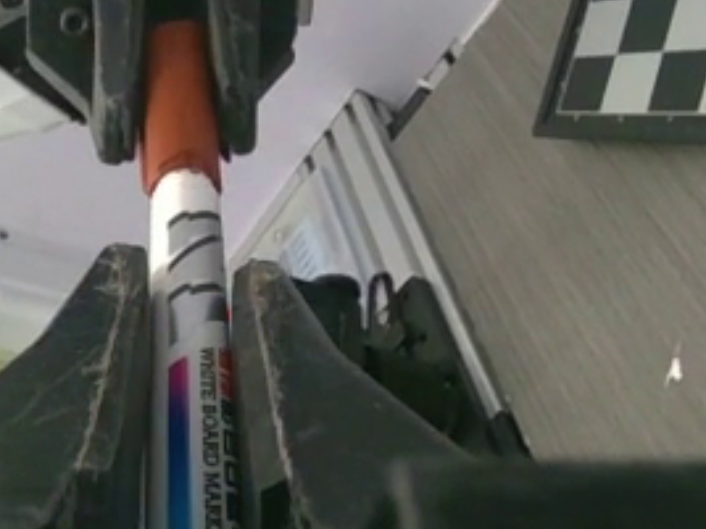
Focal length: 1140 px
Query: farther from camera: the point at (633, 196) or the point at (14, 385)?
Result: the point at (633, 196)
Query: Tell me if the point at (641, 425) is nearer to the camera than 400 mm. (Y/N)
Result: N
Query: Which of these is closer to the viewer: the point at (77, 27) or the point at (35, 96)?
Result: the point at (77, 27)
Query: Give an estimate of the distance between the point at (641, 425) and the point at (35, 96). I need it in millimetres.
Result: about 355 mm
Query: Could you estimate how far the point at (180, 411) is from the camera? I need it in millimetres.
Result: about 118 mm
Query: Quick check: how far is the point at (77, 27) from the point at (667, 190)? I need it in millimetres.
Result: about 466 mm
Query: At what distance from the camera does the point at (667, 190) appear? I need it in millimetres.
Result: about 633 mm
